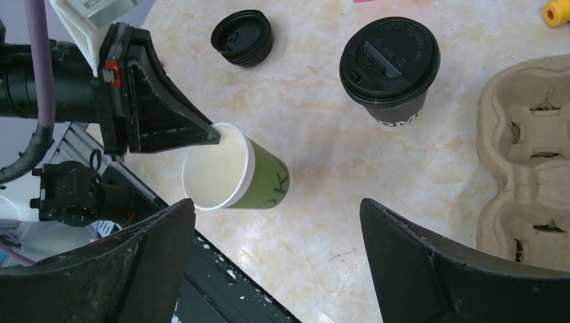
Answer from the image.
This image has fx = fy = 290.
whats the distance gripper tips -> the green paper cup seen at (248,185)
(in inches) The fingertips are 5.0 inches from the green paper cup seen at (248,185).
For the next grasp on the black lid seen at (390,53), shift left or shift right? Right, as far as I can tell.
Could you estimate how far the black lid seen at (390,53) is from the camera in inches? 10.4 inches from the camera.
